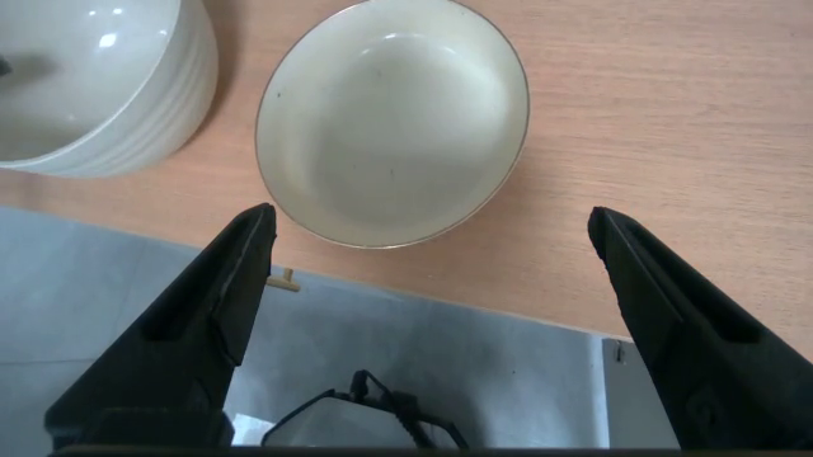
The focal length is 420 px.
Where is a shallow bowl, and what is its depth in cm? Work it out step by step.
Position in the image: (395, 121)
Opposite edges: (255, 124), (527, 124)
Size in the image = 527 - 255 = 272 px
Actual size ≈ 14.6 cm
Depth = focal length · actual size / size in the image = 420 · 14.6 / 272 = 22.5 cm
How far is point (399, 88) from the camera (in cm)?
25.6
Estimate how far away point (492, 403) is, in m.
0.903
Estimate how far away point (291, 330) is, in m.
1.026
